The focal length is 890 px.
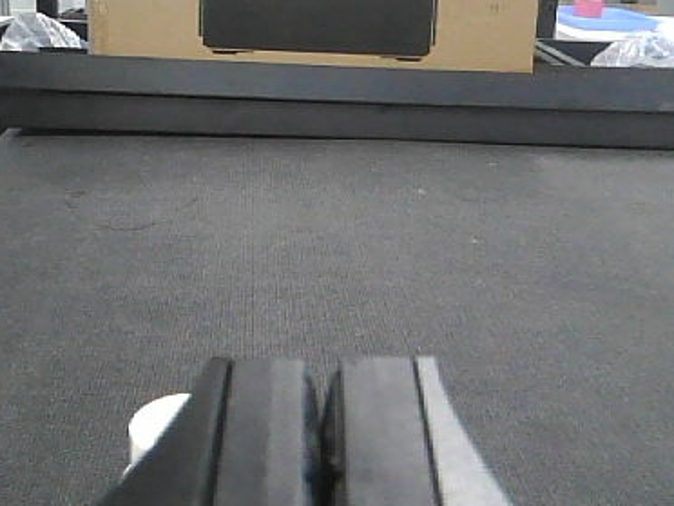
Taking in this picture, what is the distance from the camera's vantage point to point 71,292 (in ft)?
1.821

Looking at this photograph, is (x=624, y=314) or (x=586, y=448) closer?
(x=586, y=448)

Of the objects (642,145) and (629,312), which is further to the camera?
(642,145)

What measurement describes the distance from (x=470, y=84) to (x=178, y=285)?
0.463m

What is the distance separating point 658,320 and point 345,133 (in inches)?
17.52

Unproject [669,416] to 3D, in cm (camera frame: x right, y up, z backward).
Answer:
(16.3, -7.9, -45.7)

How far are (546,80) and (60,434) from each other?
678mm

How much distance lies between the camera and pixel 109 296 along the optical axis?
554 millimetres

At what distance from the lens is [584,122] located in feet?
3.115

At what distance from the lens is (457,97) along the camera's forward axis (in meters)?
0.920

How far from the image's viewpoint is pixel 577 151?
921mm

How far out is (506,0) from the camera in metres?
0.900

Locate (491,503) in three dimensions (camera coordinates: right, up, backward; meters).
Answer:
(0.014, -0.023, -0.086)

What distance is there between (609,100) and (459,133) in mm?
163

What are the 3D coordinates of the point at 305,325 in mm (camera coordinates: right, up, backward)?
(-19, -42, -527)

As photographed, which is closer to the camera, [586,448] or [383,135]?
[586,448]

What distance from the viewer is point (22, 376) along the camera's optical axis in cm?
46.1

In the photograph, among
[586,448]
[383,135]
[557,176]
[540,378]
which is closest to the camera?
[586,448]

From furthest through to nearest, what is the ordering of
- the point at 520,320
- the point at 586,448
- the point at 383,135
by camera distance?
the point at 383,135, the point at 520,320, the point at 586,448

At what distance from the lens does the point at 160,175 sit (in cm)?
78.2

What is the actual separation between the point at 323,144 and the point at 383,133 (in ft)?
0.230

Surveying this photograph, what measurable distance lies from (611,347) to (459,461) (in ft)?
1.495

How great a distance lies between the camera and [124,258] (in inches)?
24.03
